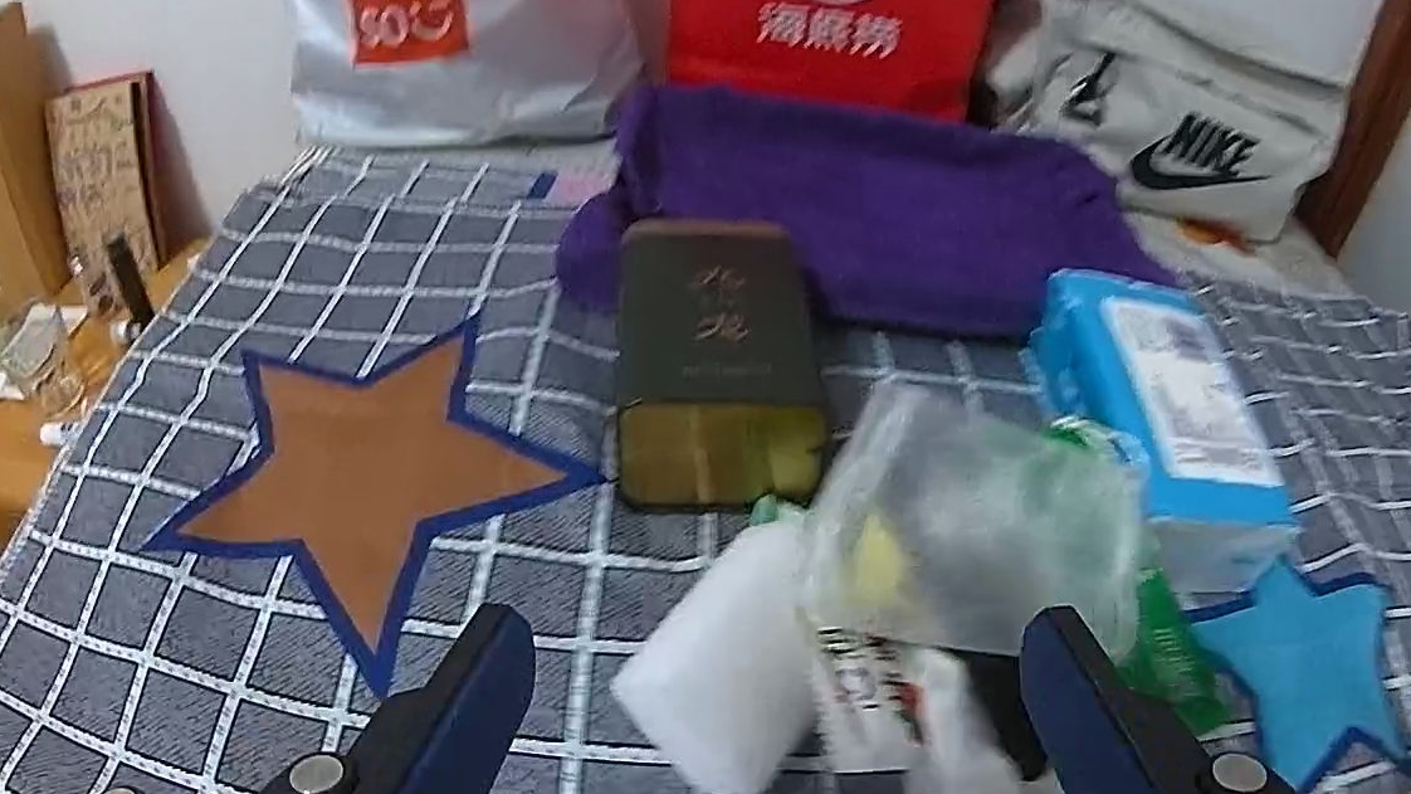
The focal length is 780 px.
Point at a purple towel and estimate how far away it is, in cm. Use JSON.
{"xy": [854, 208], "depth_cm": 48.9}
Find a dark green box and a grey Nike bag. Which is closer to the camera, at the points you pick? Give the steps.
Dark green box: at (717, 359), depth ≈ 28.2 cm
Grey Nike bag: at (1168, 132), depth ≈ 52.2 cm
Depths: 28.2 < 52.2
Closer to the camera: dark green box
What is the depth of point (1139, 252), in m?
0.464
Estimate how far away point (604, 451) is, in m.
0.320
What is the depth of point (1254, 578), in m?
0.309
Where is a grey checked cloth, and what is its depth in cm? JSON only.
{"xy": [164, 610], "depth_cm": 22.3}
